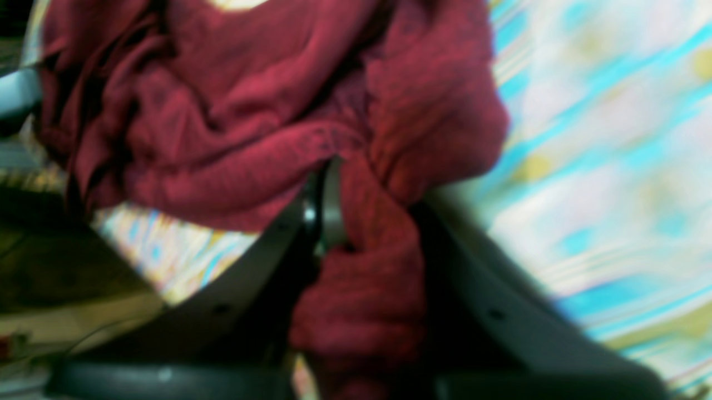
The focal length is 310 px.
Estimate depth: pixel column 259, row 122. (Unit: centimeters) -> Somewhere near 13.1 cm.
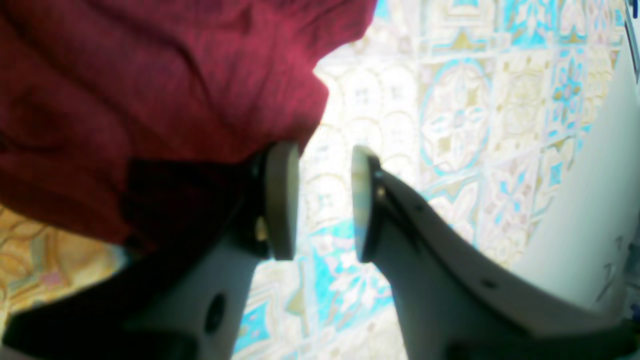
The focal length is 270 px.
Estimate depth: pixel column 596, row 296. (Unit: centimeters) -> Somewhere near 57.1 cm.
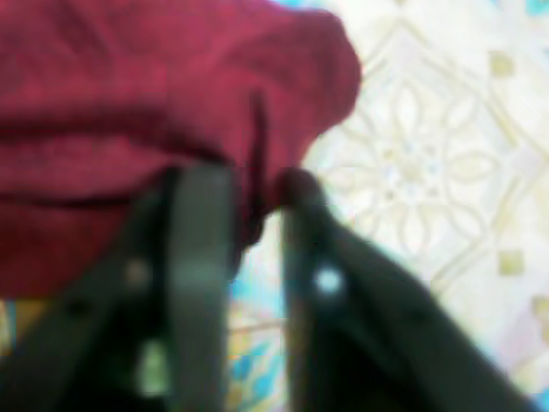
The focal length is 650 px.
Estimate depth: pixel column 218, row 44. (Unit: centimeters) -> Somewhere near 15.3 cm.
